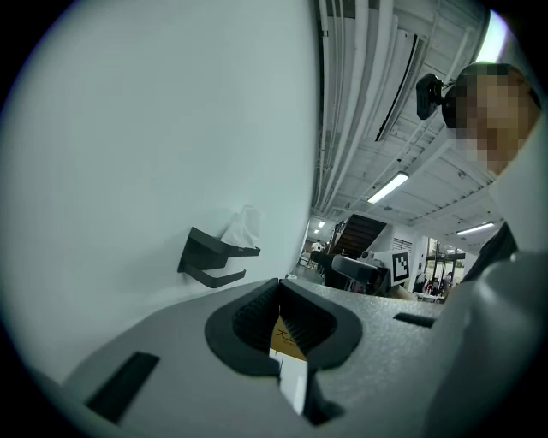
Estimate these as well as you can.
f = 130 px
Query: Camera-to-spot at pixel column 362, row 281 range? In m, please.
Result: 0.18 meters
Query: How far off is the spot at pixel column 312, row 181 from whoever took this picture? In m, please.
Result: 2.24 meters
Query: Estimate the true distance between the spot at pixel column 362, row 281 and the spot at pixel column 338, row 244. In m, please.
Result: 4.56 meters
